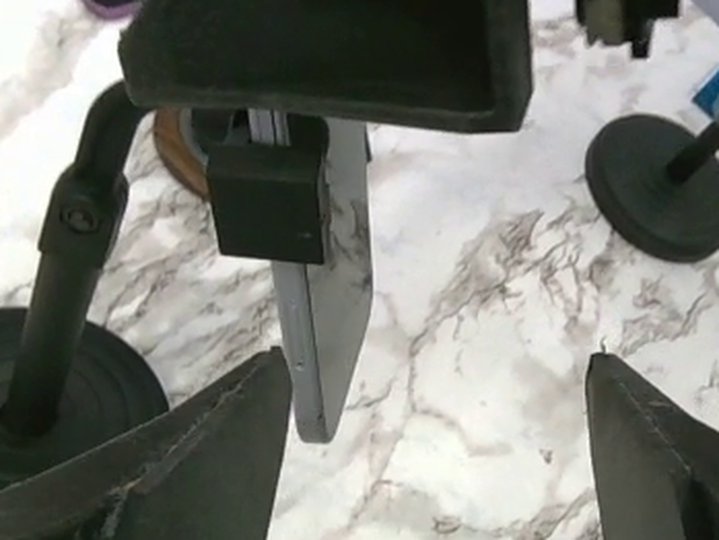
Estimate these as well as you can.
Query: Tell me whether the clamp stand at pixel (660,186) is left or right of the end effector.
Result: right
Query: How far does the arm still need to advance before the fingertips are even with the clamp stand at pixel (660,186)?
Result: 306 millimetres
